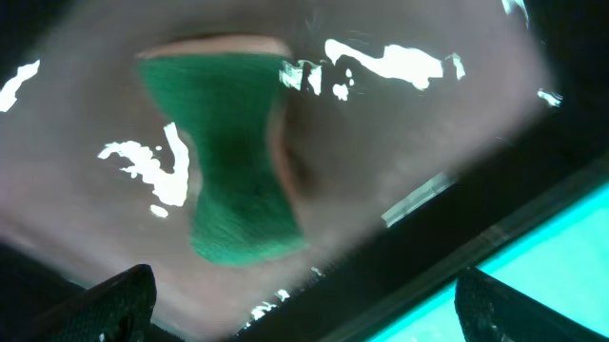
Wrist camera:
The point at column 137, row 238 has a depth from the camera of 6.4 inches.
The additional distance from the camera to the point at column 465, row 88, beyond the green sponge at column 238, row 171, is 1.0 inches.
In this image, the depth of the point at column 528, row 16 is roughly 5.1 inches.
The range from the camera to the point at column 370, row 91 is 5.5 inches.
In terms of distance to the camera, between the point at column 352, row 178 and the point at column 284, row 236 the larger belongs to the point at column 352, row 178.
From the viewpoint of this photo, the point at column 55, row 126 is 5.2 inches away.
